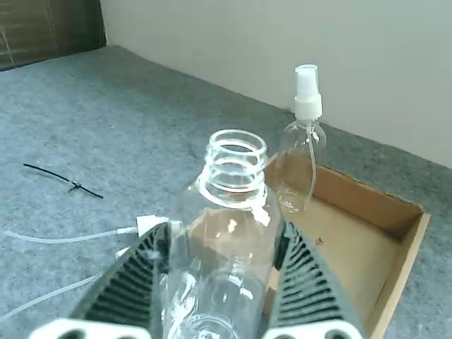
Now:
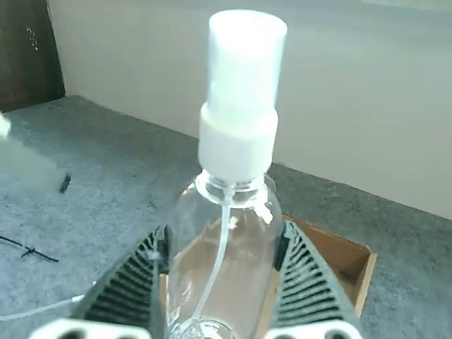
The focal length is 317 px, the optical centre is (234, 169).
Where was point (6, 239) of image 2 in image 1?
[54, 174]
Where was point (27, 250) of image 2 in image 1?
[74, 185]
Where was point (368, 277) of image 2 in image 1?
[419, 237]
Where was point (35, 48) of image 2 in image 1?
out of view
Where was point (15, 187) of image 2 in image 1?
[60, 129]
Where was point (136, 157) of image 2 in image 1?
[176, 108]
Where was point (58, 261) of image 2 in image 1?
[102, 198]
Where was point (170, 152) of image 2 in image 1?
[210, 105]
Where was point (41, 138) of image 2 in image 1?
[84, 85]
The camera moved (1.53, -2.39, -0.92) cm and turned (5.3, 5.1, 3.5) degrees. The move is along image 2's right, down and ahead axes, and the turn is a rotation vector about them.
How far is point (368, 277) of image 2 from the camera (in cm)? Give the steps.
Same point in image 1: (419, 237)
Lens distortion: small
With the camera's turn undone = (419, 237) rotated by (-5.3, -5.1, -3.5) degrees = (391, 254)
Shift in x = 391 - 368 = 23 px
Pixels from centre = 391 - 234 = 157 px
Depth = (focal length * move right - pixels from centre * move ahead) / shift = (317 * 1.53 - 157 * (-0.92)) / 23 = (485.01 - (-144.44)) / 23 = 629.45 / 23 = 27.4 cm
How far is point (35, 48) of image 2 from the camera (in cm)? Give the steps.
Same point in image 1: out of view, so can't triangulate
Estimated depth ~ 62.2 cm
